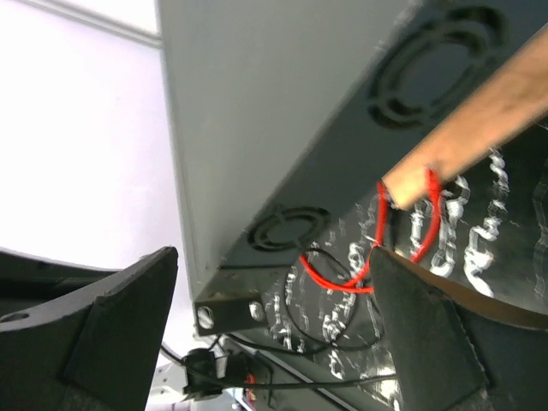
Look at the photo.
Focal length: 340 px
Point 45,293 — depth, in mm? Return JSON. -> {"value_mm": 240}
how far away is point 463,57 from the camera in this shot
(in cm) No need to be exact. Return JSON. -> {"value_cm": 9}
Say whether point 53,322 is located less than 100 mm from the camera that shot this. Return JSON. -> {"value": true}
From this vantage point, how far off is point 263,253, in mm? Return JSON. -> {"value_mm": 156}
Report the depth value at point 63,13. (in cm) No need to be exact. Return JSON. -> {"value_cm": 77}
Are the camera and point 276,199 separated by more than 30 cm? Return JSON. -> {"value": false}
